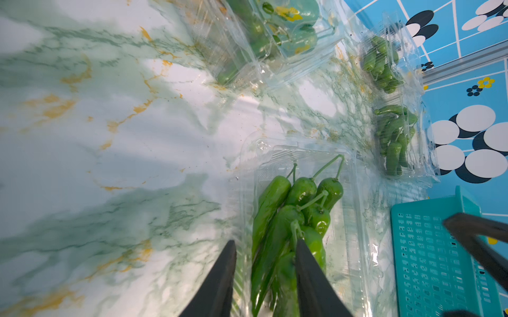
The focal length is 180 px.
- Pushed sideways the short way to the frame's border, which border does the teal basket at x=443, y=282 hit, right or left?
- Right
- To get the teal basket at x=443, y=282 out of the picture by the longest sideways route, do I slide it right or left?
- Left
